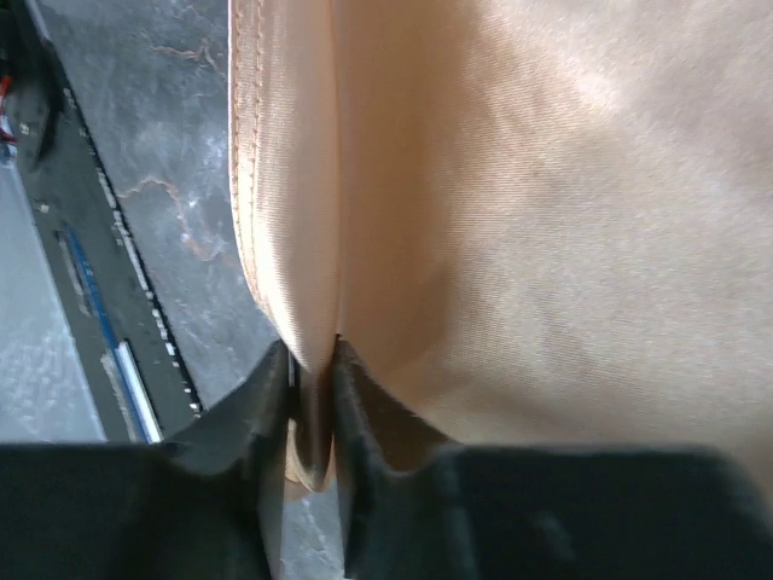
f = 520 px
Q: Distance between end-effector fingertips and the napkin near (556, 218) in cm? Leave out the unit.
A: 7.2
